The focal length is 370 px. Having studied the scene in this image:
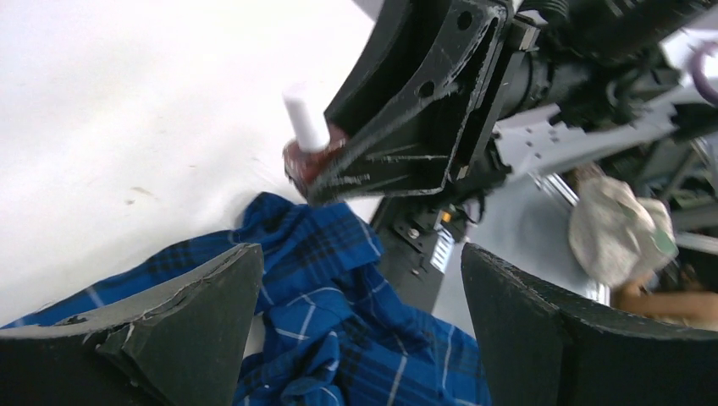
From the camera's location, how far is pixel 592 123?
0.263 metres

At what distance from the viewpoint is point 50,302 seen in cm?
29.8

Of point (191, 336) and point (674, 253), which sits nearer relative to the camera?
point (191, 336)

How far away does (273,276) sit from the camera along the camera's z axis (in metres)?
0.366

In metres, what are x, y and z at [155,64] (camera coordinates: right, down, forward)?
(-0.234, -0.160, 0.409)

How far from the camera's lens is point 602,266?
0.761m

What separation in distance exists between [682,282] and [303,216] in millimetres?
3556

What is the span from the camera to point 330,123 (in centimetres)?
19.6

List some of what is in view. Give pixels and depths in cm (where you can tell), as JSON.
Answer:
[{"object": "crumpled beige cloth", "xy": [619, 232], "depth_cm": 73.4}, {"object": "sleeve", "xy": [339, 339]}, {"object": "bottle", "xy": [309, 147], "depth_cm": 17.8}]

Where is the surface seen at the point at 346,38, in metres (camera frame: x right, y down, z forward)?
(-0.028, -0.277, 0.602)

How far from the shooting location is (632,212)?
0.702 metres

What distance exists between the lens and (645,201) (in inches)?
28.04

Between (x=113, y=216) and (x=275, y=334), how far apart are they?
7.39 inches

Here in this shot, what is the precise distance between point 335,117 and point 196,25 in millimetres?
364

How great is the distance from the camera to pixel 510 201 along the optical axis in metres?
0.727

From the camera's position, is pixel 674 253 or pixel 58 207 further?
pixel 674 253

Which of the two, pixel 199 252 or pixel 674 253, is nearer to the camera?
pixel 199 252

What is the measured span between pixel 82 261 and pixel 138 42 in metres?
0.247
